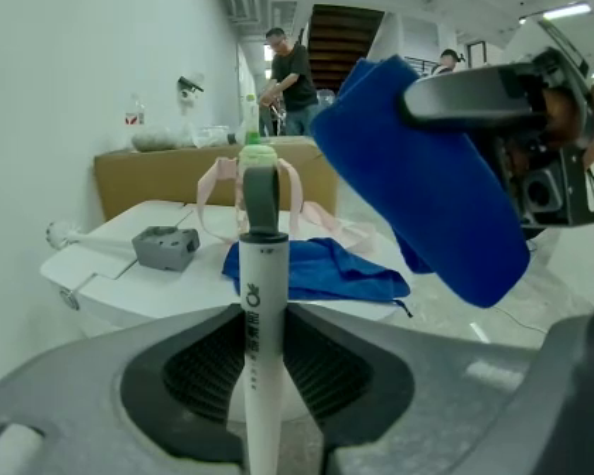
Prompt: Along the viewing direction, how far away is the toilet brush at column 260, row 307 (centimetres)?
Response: 10.4

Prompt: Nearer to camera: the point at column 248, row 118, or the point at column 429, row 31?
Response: point at column 248, row 118

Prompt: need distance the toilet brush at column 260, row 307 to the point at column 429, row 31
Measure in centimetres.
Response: 482.6

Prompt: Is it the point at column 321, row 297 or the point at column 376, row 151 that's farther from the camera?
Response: point at column 321, row 297

